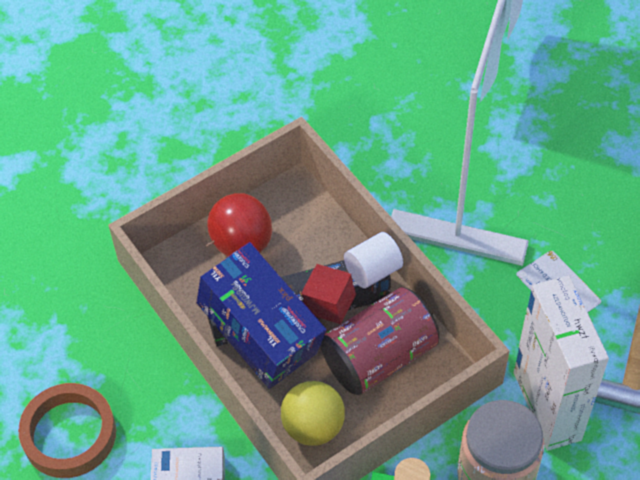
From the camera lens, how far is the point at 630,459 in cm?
142.3

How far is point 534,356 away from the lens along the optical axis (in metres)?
1.383

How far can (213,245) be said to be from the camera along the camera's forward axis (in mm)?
1576

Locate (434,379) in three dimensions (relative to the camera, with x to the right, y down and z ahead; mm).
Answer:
(124, 151, 1475)

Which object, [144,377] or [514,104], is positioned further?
[514,104]

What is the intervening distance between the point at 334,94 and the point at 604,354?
56.4 centimetres

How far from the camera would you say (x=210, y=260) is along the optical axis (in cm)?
156.4

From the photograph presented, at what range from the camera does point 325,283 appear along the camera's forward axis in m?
1.437

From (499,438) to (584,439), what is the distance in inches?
5.98

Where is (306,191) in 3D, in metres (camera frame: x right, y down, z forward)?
(-0.016, -0.057, 1.615)

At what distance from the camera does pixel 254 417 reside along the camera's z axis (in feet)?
4.513

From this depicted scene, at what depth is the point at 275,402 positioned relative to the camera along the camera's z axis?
1.464 metres

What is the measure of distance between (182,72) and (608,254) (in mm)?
577

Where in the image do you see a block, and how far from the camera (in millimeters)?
(329, 293), 1429 millimeters

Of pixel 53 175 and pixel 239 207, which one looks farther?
pixel 53 175

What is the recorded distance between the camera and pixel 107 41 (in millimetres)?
1754

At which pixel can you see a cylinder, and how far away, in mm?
(373, 260), 1456 mm

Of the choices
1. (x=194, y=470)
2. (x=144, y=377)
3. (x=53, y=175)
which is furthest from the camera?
(x=53, y=175)

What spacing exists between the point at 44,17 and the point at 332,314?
2.046ft
